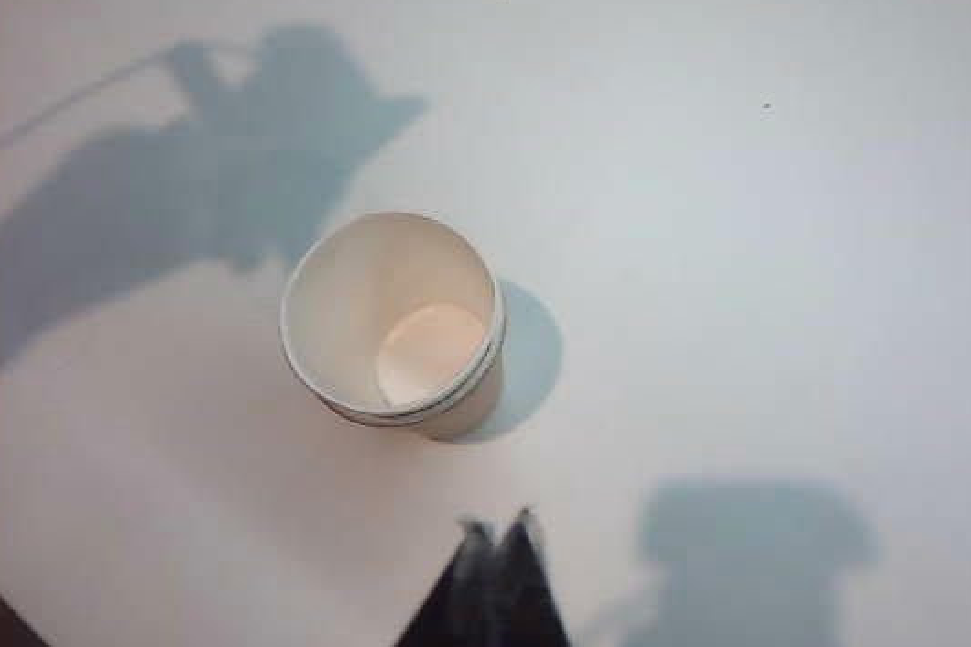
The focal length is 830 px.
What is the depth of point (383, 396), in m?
0.386
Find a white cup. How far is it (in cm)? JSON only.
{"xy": [392, 308], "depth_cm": 38.7}
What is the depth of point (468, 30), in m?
0.479
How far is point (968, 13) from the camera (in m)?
0.472
